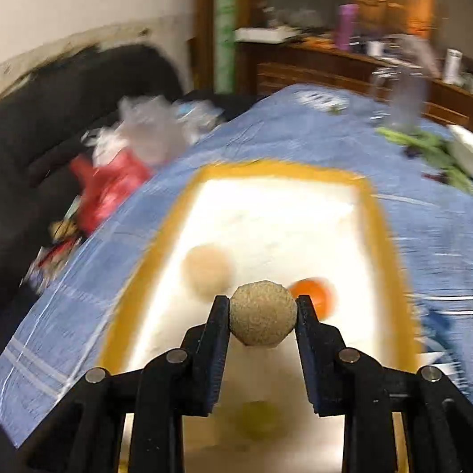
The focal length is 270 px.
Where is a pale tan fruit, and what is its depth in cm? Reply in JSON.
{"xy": [207, 270], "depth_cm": 19.6}
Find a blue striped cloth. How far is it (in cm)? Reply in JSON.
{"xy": [465, 244], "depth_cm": 26.4}
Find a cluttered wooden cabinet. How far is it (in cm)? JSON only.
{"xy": [353, 65], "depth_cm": 94.2}
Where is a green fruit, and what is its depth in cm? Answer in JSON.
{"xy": [260, 420], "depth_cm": 13.6}
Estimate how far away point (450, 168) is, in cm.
40.0
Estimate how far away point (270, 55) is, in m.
1.07
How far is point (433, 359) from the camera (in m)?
0.17
